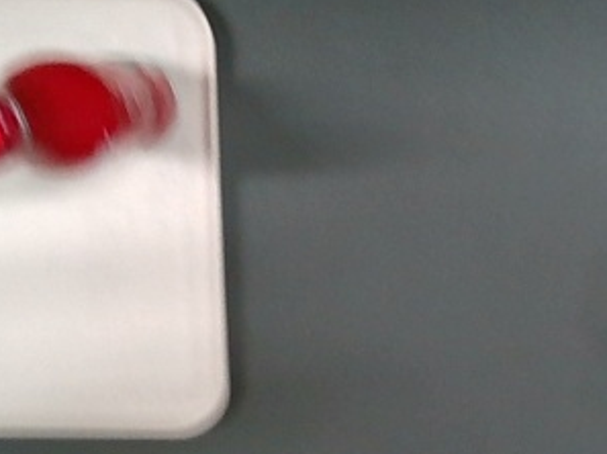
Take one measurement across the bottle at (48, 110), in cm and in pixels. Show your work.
Physical size ≈ 4.0 cm
Edge pixels: (48, 62), (50, 162)
Apparent size = sqrt((50 - 48)^2 + (162 - 62)^2) = 100 px
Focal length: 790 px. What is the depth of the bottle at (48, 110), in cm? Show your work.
Depth = focal length * physical size / apparent size = 790 * 4.0 / 100 = 31.6 cm
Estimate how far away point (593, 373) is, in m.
0.506
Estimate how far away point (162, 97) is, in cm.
42.3
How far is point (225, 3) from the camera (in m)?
0.434
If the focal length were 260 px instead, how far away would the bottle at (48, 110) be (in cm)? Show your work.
Depth = focal length * physical size / apparent size = 260 * 4.0 / 100 = 10.4 cm
